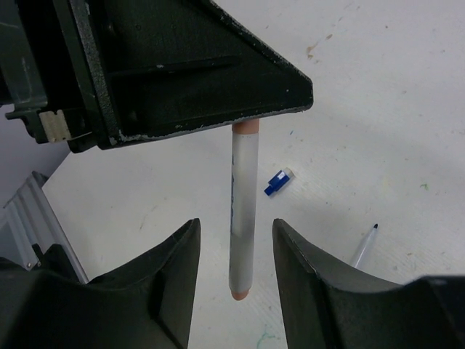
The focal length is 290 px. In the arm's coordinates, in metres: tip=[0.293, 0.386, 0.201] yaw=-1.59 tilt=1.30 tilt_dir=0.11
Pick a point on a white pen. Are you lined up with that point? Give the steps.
White pen: at (244, 131)
Spot straight below the gripper: (235, 213)
Error right in the picture ≈ 0.020 m
Error up in the picture ≈ 0.025 m
Picture right, in the arm's axes = (cos(yaw), sin(yaw)) = (cos(-1.59), sin(-1.59)) = (-0.019, -1.000)
Picture up, in the arm's axes = (-sin(yaw), cos(yaw)) = (1.000, -0.019)
Move = error right × picture right + error up × picture up = 0.020 × (-0.019, -1.000) + 0.025 × (1.000, -0.019) = (0.025, -0.020) m
New position = tip + move = (0.293, 0.386) + (0.025, -0.020) = (0.318, 0.366) m
Distance to move = √(0.025² + (-0.020)²) = 0.032 m
Lined up (within 0.02 m)? 0.032 ≥ 0.02, so no
